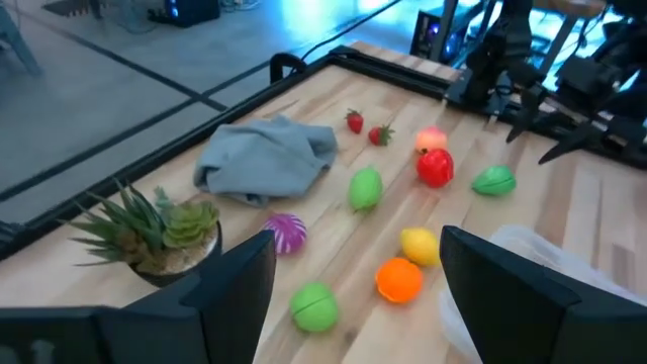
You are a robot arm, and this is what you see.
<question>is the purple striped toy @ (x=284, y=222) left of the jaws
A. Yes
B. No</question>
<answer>A.</answer>
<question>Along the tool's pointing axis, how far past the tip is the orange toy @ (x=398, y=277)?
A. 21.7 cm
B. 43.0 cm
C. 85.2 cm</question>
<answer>A.</answer>
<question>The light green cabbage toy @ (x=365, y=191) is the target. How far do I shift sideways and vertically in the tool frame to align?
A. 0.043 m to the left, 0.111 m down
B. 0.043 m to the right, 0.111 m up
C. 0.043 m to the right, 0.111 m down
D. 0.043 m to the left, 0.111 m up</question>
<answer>C.</answer>
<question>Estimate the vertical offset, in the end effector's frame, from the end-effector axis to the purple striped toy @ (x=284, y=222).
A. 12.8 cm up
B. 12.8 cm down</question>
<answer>B.</answer>
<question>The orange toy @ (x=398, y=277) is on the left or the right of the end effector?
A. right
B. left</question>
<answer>A.</answer>
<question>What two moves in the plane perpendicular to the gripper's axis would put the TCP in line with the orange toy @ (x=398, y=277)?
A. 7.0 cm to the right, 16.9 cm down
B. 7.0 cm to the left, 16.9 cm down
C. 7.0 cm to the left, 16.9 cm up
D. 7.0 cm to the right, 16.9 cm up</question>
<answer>A.</answer>
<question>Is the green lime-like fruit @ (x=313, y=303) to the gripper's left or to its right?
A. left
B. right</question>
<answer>A.</answer>
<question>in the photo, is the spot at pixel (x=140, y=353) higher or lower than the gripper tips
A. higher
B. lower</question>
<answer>B.</answer>
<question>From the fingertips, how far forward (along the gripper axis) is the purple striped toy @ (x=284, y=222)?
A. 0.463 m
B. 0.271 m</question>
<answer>B.</answer>
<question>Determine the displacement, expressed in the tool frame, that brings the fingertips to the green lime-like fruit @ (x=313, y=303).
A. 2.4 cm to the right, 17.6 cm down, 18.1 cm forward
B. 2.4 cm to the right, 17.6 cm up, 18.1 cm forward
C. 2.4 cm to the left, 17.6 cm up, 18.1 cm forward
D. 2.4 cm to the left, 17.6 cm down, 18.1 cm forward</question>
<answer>D.</answer>
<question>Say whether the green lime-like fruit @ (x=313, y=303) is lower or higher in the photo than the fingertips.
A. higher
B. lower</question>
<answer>B.</answer>
